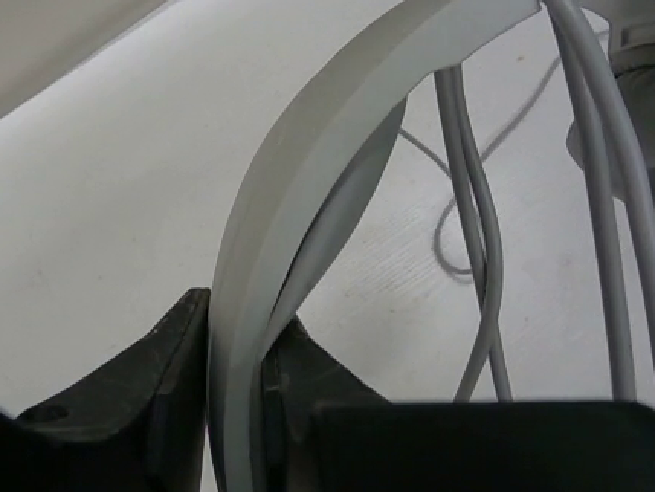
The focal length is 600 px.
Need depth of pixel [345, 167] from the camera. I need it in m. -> Close to 0.107 metres.
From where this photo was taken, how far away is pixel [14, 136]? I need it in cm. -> 56.7 centimetres or so.
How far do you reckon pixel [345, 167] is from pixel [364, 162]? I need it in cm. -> Best guess: 0.8 centimetres.
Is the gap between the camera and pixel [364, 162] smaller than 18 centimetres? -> yes
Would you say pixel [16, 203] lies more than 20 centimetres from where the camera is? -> yes
